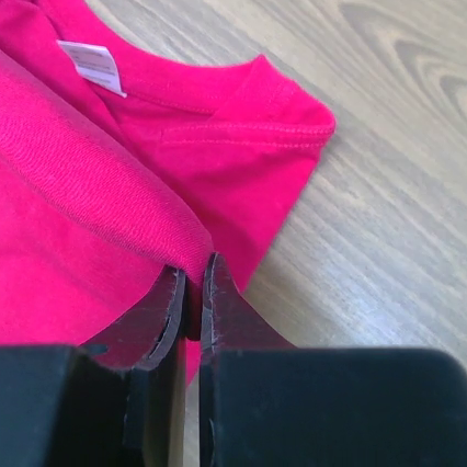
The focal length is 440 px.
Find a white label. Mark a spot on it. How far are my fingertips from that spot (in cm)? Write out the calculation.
Where the fingertips would meet: pixel (198, 263), depth ≈ 14.9 cm
White label: pixel (93, 60), depth ≈ 23.2 cm
Forward = object depth - fingertip depth = 23.2 - 14.9 = 8.3 cm
Right of the fingertips ≈ -6.0 cm
Down from the fingertips ≈ -9.8 cm
Straight-line distance = sqrt(forward^2 + right^2 + down^2) = sqrt(8.3^2 + (-6.0)^2 + (-9.8)^2) = 14.2 cm
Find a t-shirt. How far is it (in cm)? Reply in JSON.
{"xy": [12, 190], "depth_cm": 21.7}
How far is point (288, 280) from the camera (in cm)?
22.0
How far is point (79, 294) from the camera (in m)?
0.209
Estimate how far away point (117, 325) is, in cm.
8.7
